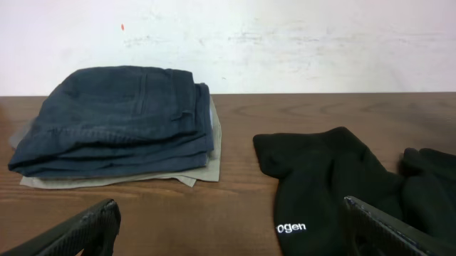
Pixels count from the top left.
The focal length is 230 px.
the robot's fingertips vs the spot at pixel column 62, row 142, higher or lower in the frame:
lower
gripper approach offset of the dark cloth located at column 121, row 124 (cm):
22.7
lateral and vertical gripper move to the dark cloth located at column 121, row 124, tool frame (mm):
155 to the left and 69 down
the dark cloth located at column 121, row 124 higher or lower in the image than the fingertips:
higher
